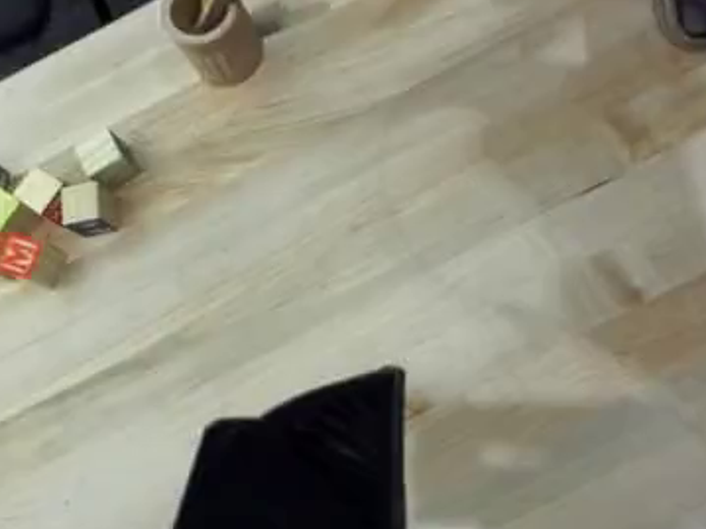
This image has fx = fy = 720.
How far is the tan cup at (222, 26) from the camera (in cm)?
52.4
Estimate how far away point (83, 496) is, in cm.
52.2
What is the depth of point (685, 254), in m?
0.500
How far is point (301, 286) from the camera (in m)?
0.531
